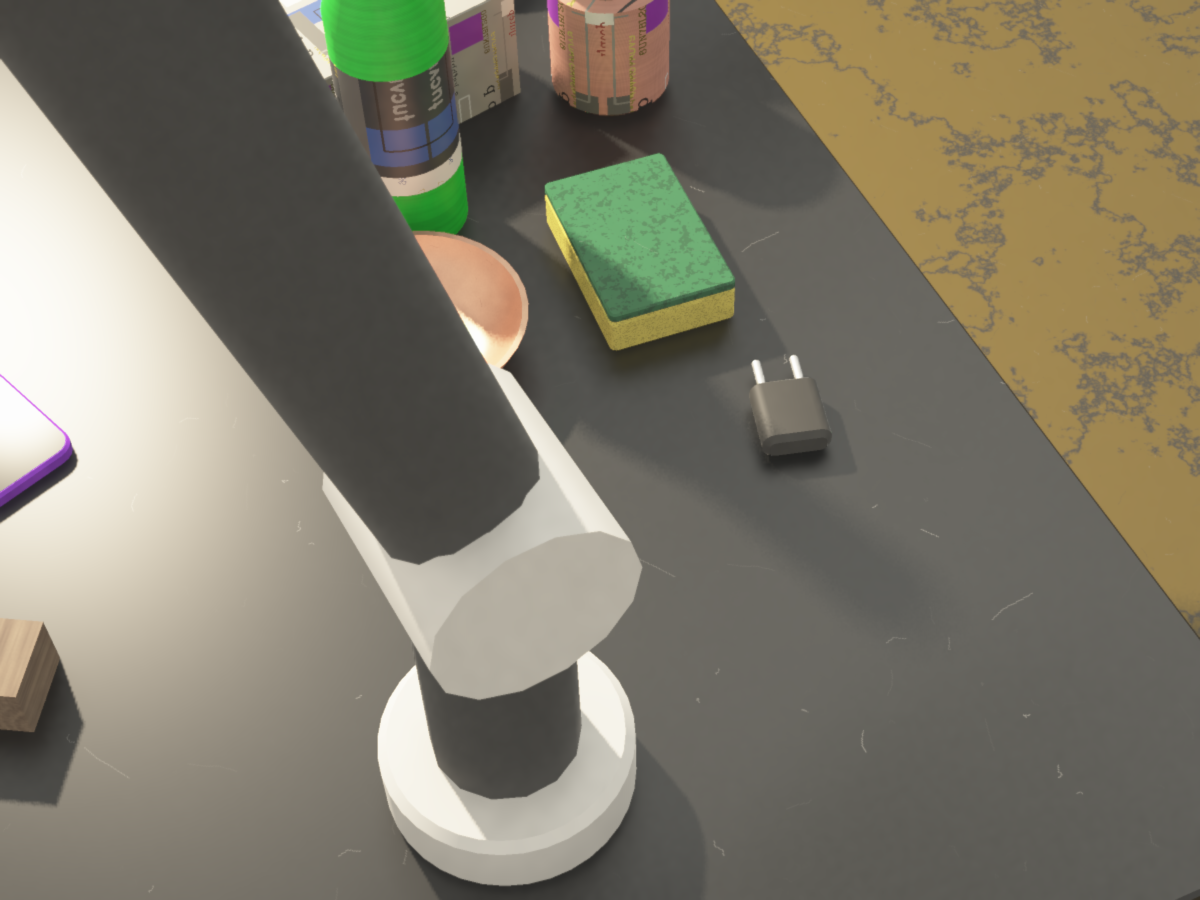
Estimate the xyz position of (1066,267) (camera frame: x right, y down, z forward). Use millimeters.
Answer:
(467, -183, 1828)

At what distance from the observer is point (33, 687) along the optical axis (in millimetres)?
787

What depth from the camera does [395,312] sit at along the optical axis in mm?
498

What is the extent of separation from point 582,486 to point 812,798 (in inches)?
8.59

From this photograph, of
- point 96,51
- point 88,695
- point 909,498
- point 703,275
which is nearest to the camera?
point 96,51

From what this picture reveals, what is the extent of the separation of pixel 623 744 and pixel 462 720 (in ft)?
0.279

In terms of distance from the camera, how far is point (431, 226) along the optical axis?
96.0cm

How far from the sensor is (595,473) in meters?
0.873

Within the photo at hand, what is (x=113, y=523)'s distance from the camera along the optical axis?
861mm

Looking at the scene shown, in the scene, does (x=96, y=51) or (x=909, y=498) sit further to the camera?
(x=909, y=498)

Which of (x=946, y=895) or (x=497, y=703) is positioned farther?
(x=946, y=895)

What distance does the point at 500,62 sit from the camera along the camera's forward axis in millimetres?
1022

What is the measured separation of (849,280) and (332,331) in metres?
0.507

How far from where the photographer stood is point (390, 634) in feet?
2.684

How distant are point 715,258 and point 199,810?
1.217 ft

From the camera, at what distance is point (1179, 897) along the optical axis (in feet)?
2.393

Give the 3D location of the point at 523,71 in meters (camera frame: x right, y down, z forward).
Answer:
(-0.044, -0.220, 1.061)
